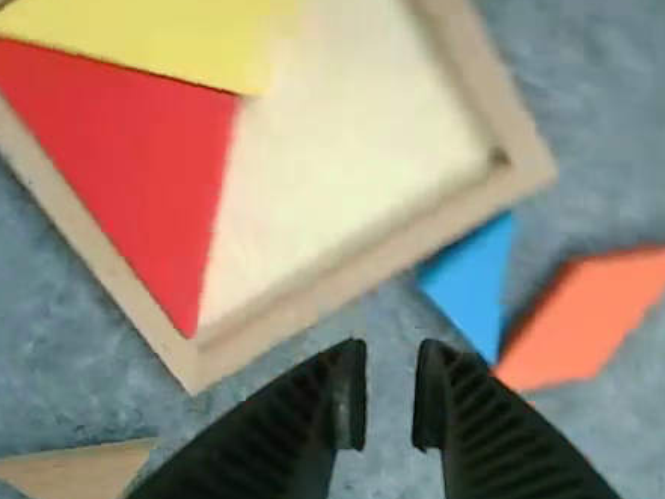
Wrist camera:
### Find the depth of the surface at (637, 125). Round it.
about 18 centimeters

### Report the depth value at the surface at (552, 486). Round it.
about 9 centimeters

### Distance of the surface at (427, 92) from the lens? Round it.
about 18 centimeters

### what is distance of the surface at (637, 184) to the camera
Round it.
about 19 centimeters

### What's the camera depth reading for the surface at (517, 261)? Round it.
about 20 centimeters

### I want to know how far the surface at (169, 410) is from the camera. Round it.
about 21 centimeters

